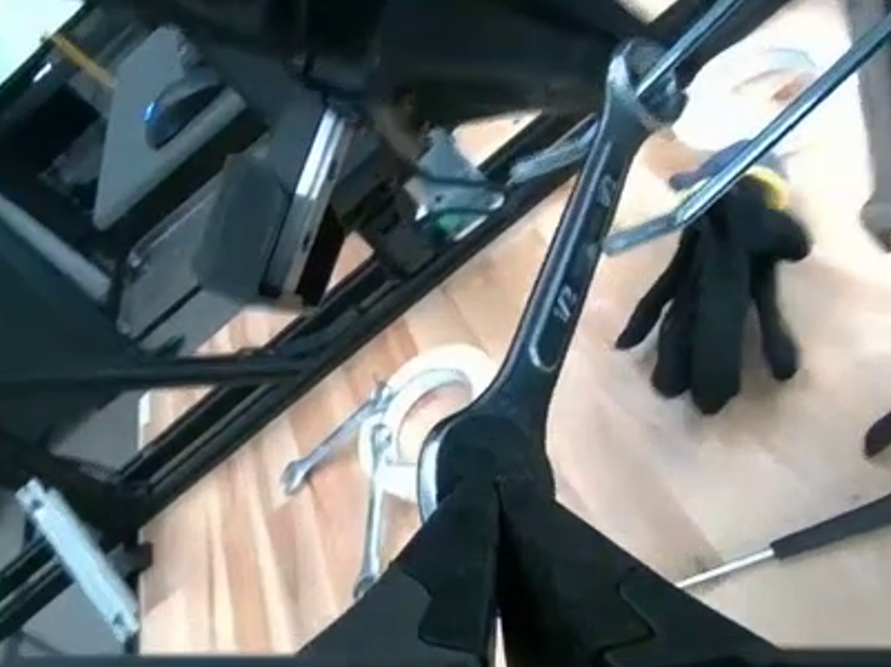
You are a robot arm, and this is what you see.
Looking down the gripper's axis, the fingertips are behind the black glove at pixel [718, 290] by 0.280 metres.
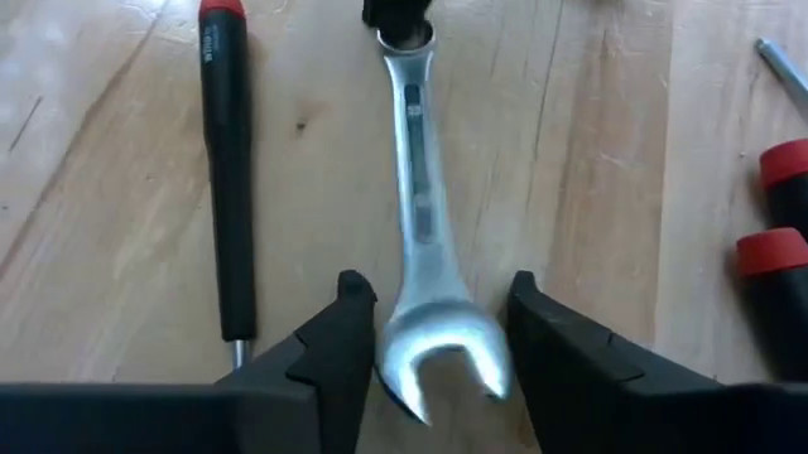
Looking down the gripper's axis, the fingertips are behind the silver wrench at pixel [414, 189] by 0.012 metres.
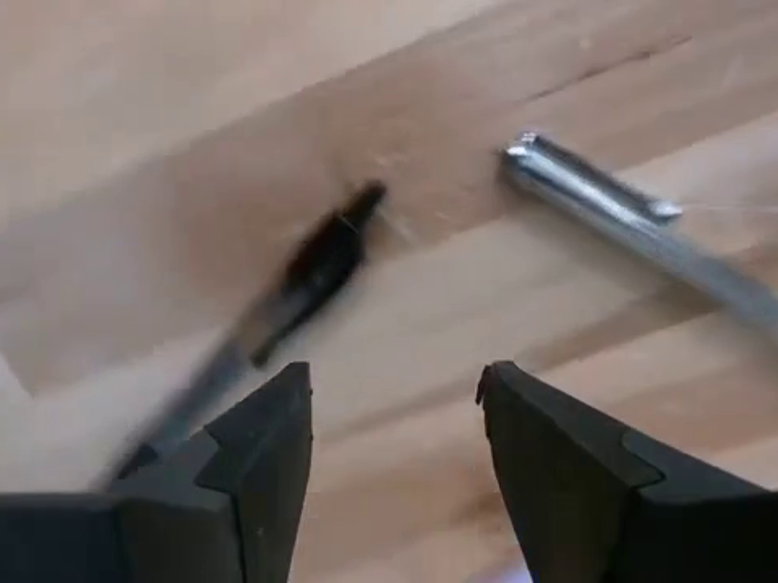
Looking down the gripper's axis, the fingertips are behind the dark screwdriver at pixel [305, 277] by 0.028 metres.
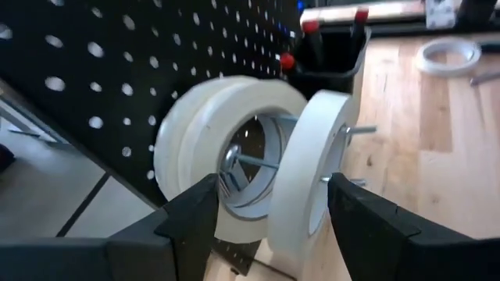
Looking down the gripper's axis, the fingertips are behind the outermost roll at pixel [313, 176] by 0.022 metres.
